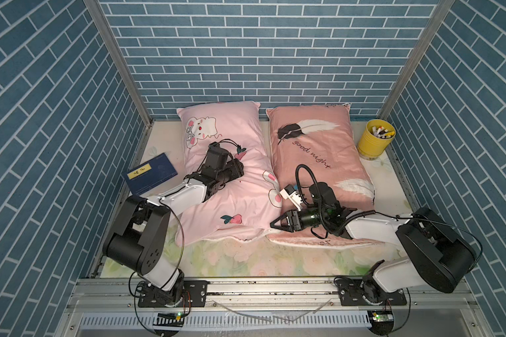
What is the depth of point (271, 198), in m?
0.83
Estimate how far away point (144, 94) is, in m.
1.14
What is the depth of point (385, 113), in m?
1.21
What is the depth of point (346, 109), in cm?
119.3
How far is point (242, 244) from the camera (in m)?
0.85
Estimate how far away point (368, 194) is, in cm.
90.2
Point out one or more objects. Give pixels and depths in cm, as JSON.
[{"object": "yellow pen holder cup", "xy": [376, 136], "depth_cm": 99.4}, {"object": "aluminium base rail", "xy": [336, 305], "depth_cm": 74.5}]
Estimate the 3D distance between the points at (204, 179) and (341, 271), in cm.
54.7
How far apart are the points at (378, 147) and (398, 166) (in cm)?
21.5
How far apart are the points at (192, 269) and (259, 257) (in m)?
0.22
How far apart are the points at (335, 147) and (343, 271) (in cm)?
46.6
